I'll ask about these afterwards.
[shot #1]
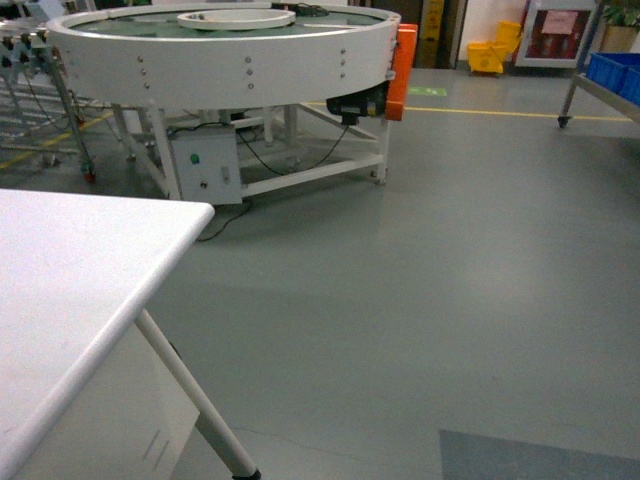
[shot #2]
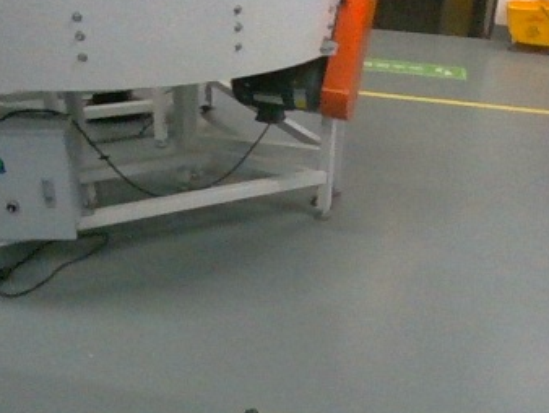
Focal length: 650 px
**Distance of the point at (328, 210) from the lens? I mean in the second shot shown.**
2.27 m

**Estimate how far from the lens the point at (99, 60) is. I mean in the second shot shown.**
1.53 m

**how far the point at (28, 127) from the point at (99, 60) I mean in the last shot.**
0.29 m

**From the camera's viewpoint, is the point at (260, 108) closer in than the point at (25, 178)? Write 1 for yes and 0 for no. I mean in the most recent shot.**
0

